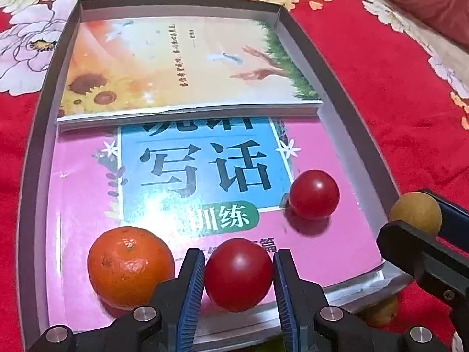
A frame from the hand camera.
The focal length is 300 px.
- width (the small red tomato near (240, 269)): 3 centimetres
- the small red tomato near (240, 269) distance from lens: 11 centimetres
